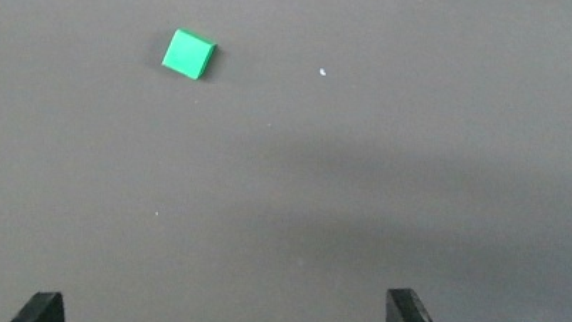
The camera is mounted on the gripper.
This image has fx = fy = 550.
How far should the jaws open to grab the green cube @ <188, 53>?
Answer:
around 4 cm
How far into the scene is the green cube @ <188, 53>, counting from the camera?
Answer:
around 52 cm
